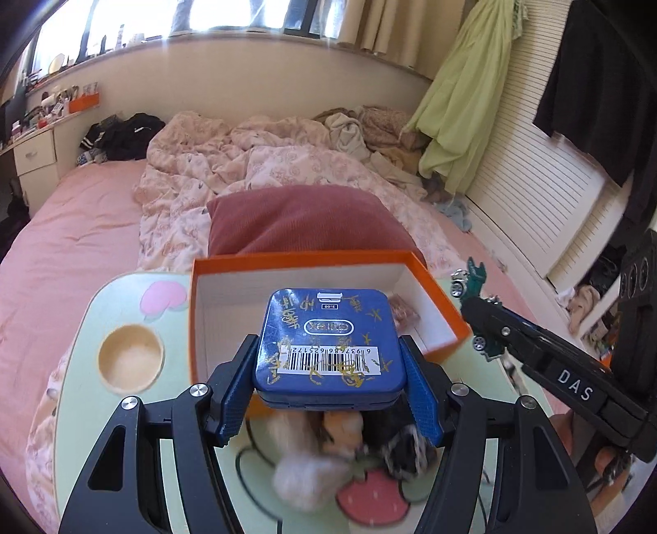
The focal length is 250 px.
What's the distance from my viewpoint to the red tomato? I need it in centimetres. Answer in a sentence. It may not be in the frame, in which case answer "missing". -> missing
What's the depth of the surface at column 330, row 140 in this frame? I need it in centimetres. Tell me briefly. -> Roughly 102.6 cm from the viewpoint.
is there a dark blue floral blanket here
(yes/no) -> No
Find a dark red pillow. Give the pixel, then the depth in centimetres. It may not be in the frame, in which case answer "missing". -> column 304, row 218, 34.6 cm
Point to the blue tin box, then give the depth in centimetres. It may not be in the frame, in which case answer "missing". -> column 329, row 341, 10.2 cm
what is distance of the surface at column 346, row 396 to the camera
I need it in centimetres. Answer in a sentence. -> The camera is 8.8 cm from the surface at column 346, row 396.
